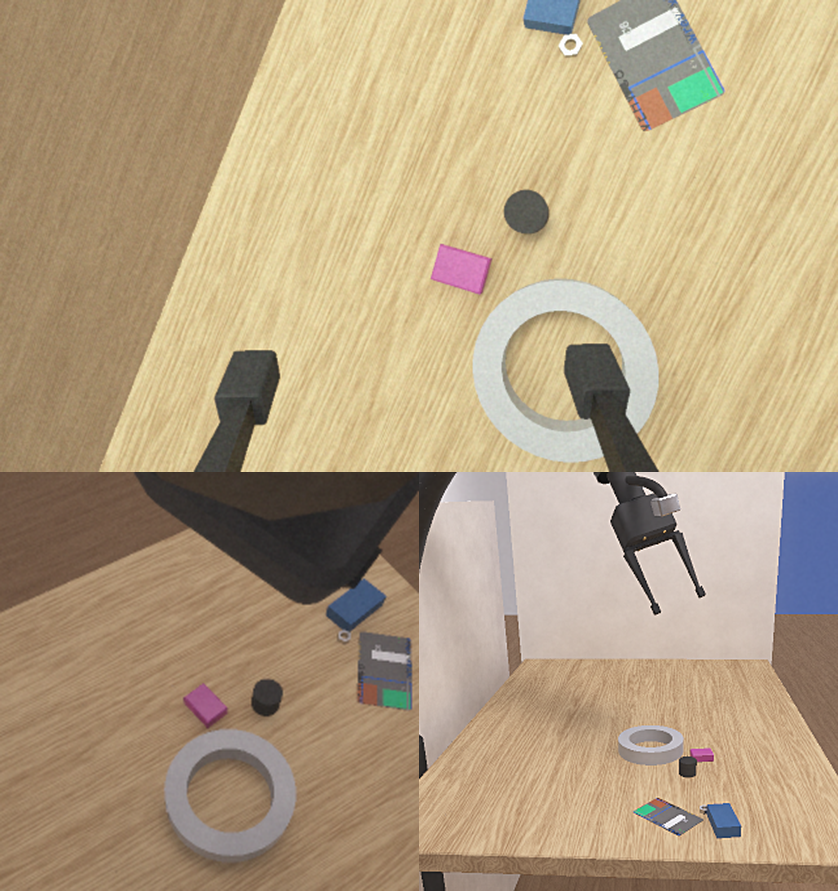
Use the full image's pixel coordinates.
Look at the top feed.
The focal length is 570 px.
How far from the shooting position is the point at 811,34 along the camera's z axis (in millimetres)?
350

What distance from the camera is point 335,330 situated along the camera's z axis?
42.7 centimetres

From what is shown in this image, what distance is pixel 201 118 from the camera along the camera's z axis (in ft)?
4.074

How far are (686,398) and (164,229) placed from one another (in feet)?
3.815

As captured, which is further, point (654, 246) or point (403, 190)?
point (403, 190)

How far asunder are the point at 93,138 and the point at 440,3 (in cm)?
118.3

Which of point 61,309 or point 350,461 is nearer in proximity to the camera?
point 350,461

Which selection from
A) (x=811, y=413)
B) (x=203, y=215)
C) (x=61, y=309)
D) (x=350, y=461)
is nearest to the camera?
(x=811, y=413)

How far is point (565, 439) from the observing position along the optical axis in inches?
14.18

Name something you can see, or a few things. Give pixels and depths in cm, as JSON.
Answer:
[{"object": "cylinder", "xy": [527, 212], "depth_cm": 36.8}, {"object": "nut", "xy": [568, 39], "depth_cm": 38.2}, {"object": "card", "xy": [654, 60], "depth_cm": 37.2}, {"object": "block", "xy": [460, 270], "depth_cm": 38.9}]

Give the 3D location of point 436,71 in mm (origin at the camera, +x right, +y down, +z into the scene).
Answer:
(13, -117, 410)

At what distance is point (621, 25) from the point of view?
0.378 meters

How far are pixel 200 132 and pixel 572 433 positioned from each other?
110.6 centimetres

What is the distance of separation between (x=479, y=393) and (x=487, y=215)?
4.69 inches

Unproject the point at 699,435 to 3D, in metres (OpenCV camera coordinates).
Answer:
(0.178, 0.125, 0.363)

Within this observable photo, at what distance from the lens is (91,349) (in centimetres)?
130.6

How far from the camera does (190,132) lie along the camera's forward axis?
4.097 ft

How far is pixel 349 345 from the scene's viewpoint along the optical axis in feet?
1.390
